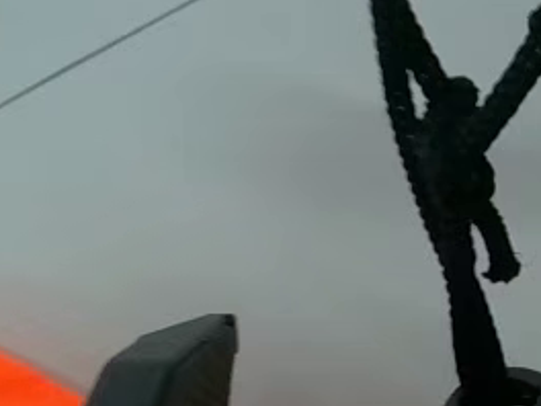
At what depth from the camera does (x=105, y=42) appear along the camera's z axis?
296 mm

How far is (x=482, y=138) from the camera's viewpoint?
77 millimetres

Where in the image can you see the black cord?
(419, 97)

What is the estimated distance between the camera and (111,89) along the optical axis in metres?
0.273

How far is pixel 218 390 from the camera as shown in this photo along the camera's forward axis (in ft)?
0.311

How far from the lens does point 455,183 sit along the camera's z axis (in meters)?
0.078
